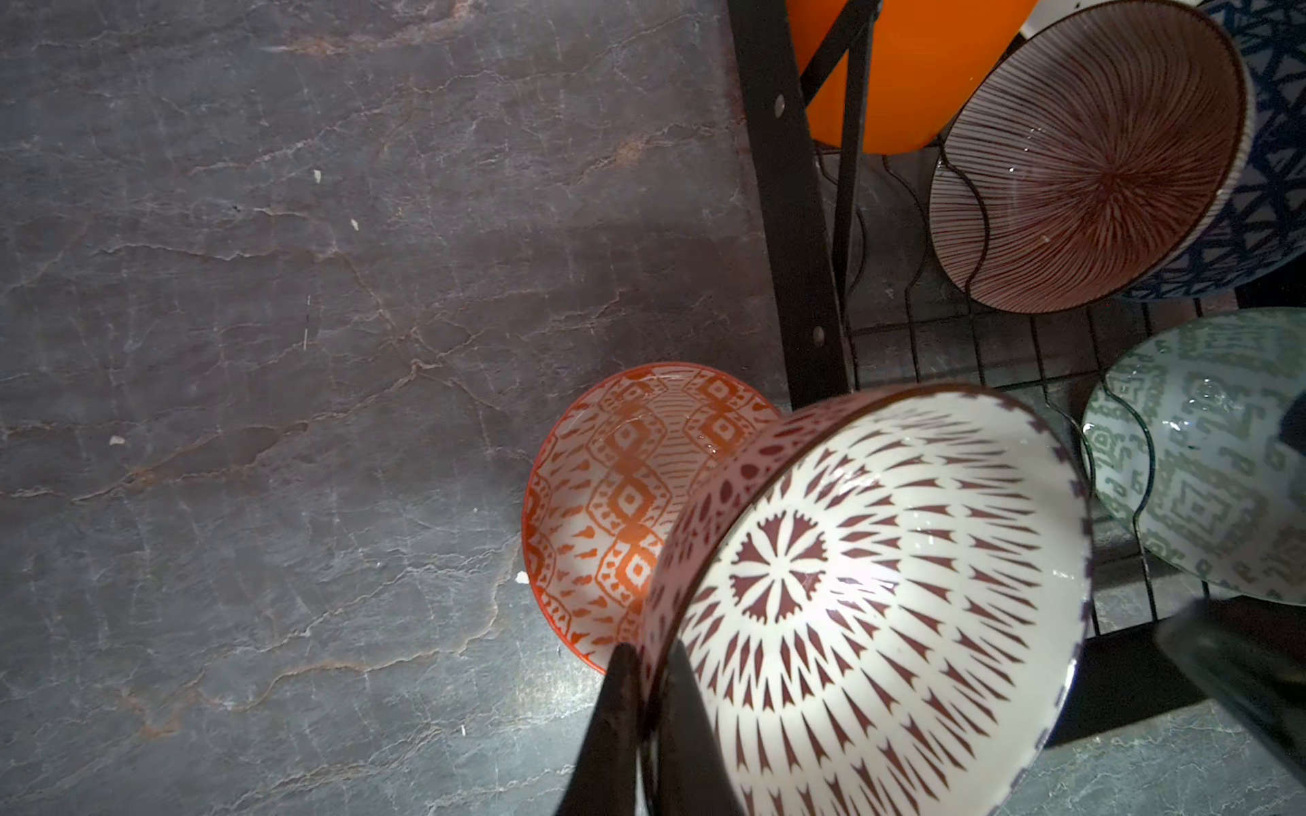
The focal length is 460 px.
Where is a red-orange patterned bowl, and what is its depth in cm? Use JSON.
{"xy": [614, 496], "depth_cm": 18.9}
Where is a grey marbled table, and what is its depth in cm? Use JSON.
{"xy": [282, 353], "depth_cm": 21.6}
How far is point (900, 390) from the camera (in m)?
0.088
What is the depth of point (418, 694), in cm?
20.9
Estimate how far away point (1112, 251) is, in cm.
21.1
